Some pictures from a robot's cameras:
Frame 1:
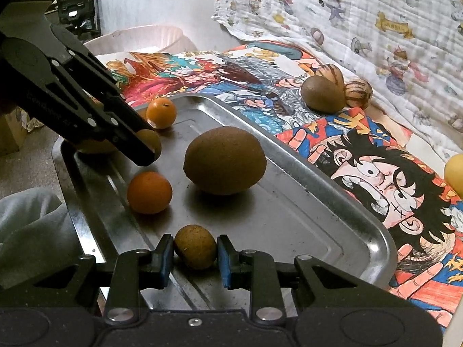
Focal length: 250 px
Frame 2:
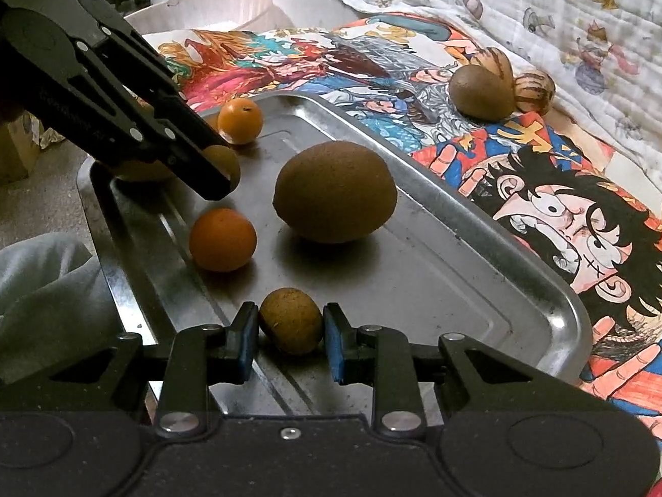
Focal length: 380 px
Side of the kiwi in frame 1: right.
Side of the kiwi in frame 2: right.
